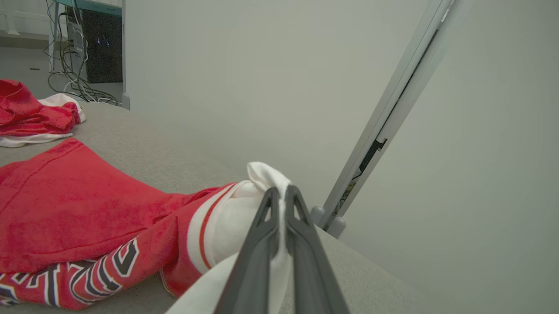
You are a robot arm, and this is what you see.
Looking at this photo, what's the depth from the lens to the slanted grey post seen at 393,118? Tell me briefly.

49.1 centimetres from the camera.

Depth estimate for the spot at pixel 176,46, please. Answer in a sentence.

The depth is 70.3 centimetres.

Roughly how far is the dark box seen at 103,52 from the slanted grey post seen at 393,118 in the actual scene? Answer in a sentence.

The distance is about 184.4 centimetres.

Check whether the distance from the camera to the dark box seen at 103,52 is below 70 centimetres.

nope

